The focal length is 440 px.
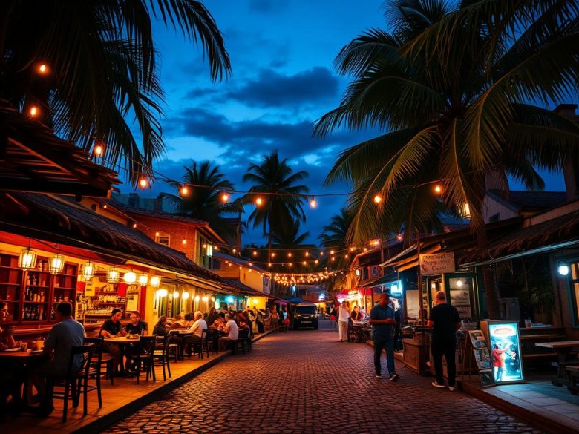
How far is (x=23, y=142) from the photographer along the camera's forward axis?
500 cm

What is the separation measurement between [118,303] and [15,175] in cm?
1182

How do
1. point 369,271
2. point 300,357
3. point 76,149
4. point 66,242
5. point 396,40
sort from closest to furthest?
point 76,149
point 66,242
point 396,40
point 300,357
point 369,271

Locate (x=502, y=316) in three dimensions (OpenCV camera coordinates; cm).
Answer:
(741, 345, 1499)

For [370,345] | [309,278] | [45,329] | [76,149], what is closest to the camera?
[76,149]

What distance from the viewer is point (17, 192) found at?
8.66 metres

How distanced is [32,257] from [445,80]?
32.5 feet

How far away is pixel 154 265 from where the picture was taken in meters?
12.0

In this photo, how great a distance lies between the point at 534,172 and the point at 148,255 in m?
12.3

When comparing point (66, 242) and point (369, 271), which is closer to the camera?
point (66, 242)

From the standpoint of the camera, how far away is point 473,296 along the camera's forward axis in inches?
608

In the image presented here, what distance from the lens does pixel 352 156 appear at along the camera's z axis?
46.7 feet

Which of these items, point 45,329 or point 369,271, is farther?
point 369,271

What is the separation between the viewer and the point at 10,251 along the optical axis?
10.3 m

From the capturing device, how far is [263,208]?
39.2m

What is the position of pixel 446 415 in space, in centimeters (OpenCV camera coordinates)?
(252, 319, 700)

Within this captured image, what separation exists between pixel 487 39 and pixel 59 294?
12336mm

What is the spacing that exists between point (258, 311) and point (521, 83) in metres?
30.5

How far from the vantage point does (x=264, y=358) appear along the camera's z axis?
16.3 m

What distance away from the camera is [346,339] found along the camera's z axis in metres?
24.9

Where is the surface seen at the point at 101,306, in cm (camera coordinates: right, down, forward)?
(-702, 334, 1716)

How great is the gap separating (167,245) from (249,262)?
1782 centimetres

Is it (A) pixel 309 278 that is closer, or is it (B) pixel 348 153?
(B) pixel 348 153
